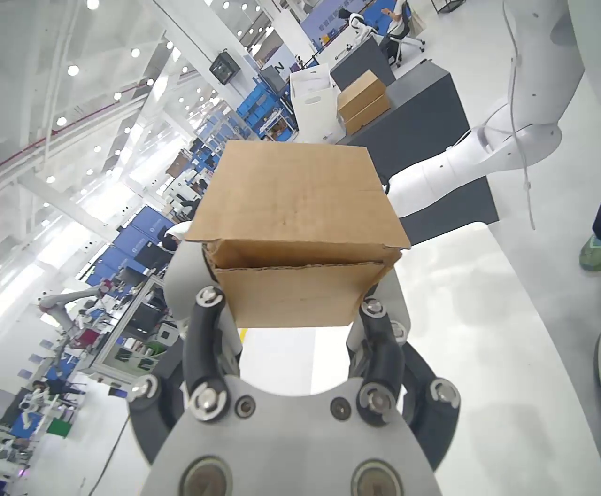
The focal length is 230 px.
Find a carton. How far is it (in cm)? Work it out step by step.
Location: (291, 212)
Edge pixels: (187, 234), (405, 234)
Size in pixels = 405 - 187 = 218 px
Physical size ≈ 8.3 cm
Distance = focal length · physical size / size in pixels = 230 · 8.3 / 218 = 8.8 cm
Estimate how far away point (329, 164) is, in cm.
11.3
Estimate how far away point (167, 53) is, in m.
6.17
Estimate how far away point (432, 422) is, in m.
0.07
